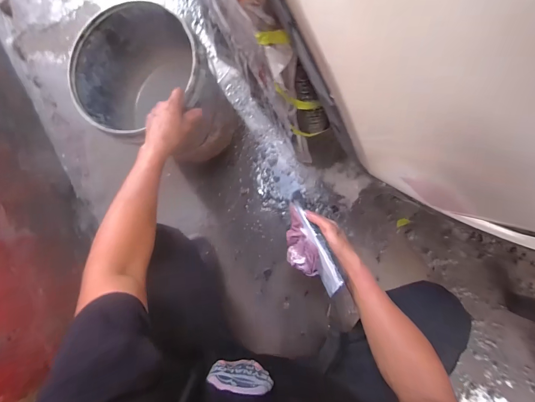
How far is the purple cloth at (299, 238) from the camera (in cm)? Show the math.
Endpoints: (289, 208), (320, 266)
True span ≈ 14.4 cm
Span in pixels = √((320 - 289)² + (266 - 208)²) = 66 px
Focal length ≈ 280 px
Distance from the camera = focal length · true span / span in pixels = 280 · 14.4 / 66 = 61.1 cm
